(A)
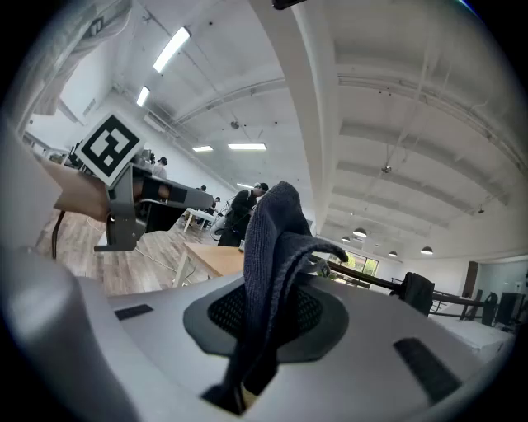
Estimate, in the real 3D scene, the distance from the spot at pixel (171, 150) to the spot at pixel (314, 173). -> 558 cm
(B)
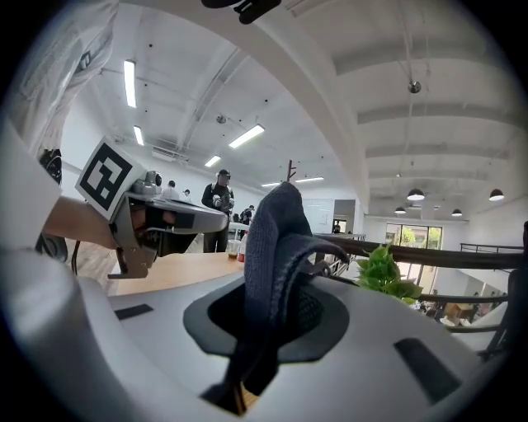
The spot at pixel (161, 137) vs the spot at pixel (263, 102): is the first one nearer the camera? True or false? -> false
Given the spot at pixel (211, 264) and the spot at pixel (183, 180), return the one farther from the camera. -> the spot at pixel (183, 180)
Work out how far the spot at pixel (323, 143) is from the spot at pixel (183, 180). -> 558 cm
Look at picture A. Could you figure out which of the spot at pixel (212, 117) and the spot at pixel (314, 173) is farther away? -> the spot at pixel (212, 117)
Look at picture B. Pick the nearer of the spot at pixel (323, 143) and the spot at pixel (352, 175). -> the spot at pixel (352, 175)
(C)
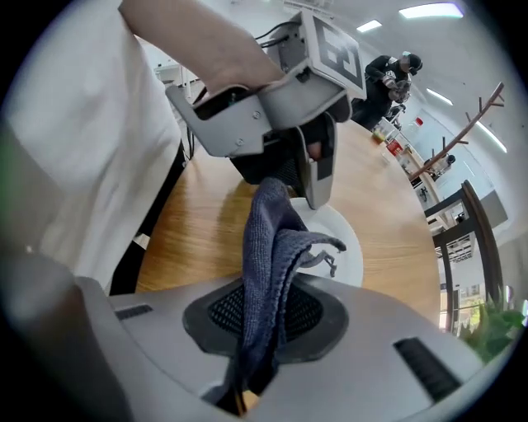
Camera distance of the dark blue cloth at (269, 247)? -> 8 cm
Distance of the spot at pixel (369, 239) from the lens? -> 17 cm
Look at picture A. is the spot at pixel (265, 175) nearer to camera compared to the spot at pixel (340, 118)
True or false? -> false
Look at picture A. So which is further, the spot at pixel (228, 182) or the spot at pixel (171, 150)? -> the spot at pixel (228, 182)
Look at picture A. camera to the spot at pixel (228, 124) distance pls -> 345 cm
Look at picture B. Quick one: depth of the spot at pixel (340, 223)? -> 485 cm
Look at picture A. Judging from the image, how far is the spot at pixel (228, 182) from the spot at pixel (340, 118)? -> 603 cm
